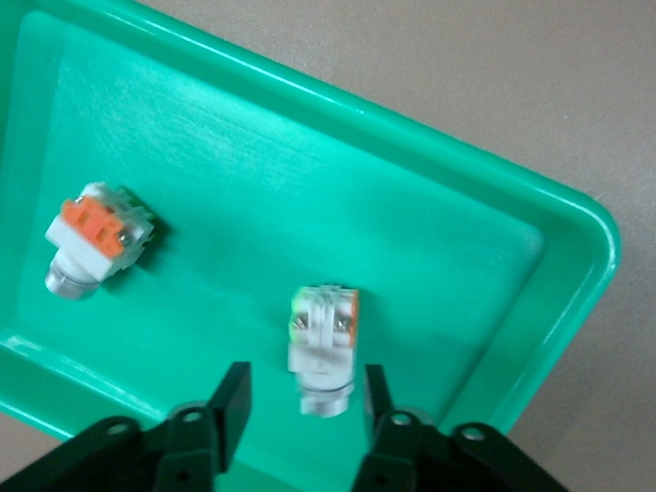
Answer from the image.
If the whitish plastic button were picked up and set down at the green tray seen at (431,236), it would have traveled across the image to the right.
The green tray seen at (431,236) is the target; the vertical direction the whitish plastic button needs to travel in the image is up.
